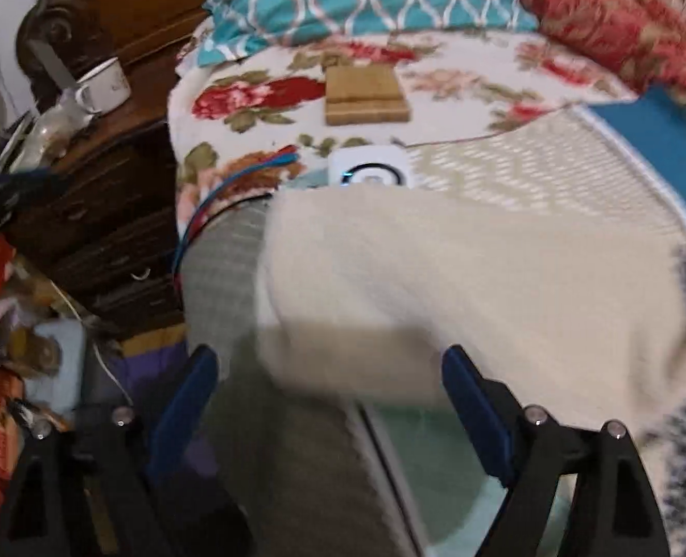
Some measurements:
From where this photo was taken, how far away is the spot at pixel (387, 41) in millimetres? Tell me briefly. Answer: 378 mm from the camera.
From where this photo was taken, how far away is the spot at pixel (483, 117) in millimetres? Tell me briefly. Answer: 265 mm from the camera.
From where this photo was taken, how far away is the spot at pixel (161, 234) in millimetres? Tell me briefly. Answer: 528 mm from the camera.
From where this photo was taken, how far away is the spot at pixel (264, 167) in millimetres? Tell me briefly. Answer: 242 mm from the camera.
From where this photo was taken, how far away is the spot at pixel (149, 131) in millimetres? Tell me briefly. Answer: 354 mm from the camera.
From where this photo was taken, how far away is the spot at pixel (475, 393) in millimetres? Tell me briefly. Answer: 86 mm from the camera.
